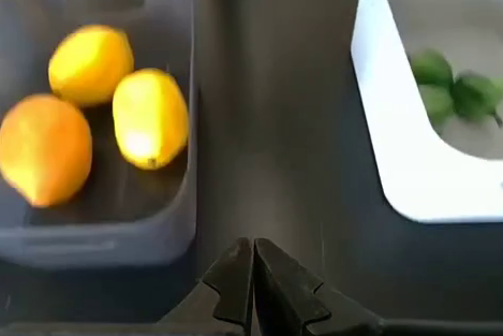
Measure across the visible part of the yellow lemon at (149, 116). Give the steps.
Actual size ≈ 6.9 cm
Endpoints: (145, 69), (155, 169)
Apparent size = √((155 - 145)² + (169 - 69)²) = 100 px
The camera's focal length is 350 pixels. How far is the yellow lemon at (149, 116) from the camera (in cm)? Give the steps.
Depth = focal length × actual size / apparent size = 350 × 6.9 / 100 = 24.1 cm
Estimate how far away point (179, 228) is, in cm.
18.8
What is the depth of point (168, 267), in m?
0.224
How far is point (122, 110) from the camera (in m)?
0.223
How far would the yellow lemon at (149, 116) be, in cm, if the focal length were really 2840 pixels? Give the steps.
Depth = focal length × actual size / apparent size = 2840 × 6.9 / 100 = 196.0 cm
